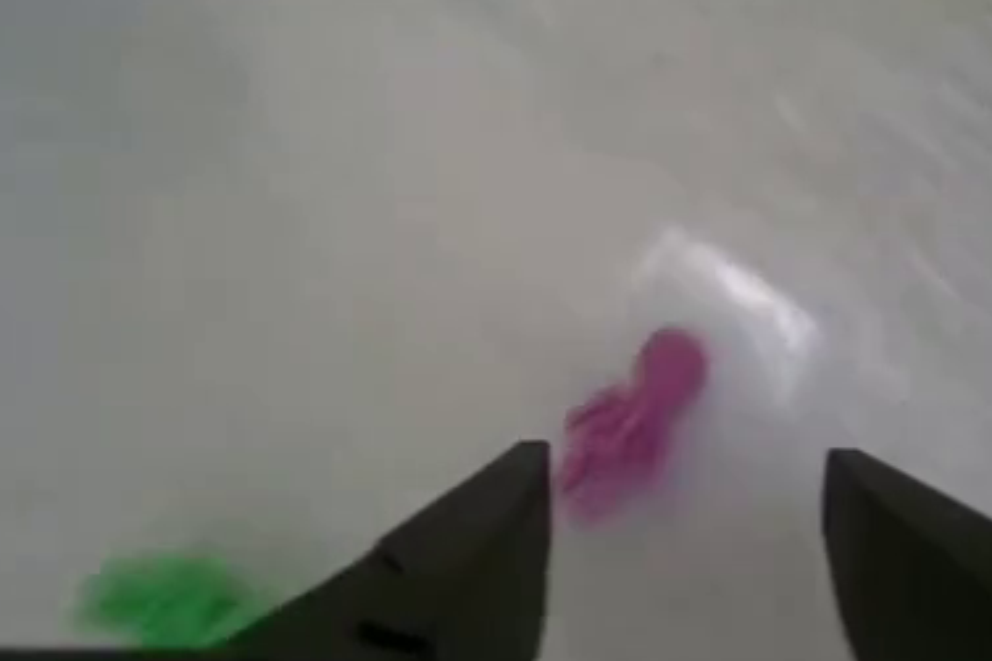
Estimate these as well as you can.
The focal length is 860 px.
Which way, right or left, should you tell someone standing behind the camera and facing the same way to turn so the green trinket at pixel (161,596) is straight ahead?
Left.
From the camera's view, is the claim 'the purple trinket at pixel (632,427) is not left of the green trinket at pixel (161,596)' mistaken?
No.
